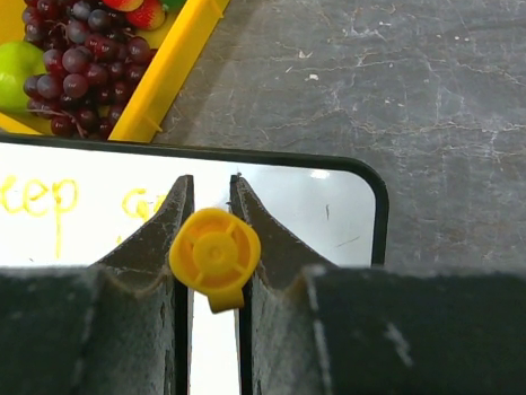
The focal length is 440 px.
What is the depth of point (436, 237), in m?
0.305
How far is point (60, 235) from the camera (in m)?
0.265
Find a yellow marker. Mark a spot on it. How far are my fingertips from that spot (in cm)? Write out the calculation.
Where the fingertips would meet: pixel (212, 189), depth ≈ 14.9 cm
Yellow marker: pixel (215, 253), depth ≈ 8.0 cm
Ahead = object depth - fingertip depth = 8.0 - 14.9 = -6.9 cm
Right of the fingertips ≈ 0.1 cm
Down from the fingertips ≈ 0.3 cm
Total distance = √(ahead² + right² + down²) = √((-6.9)² + 0.1² + 0.3²) = 6.9 cm
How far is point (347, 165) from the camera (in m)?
0.203
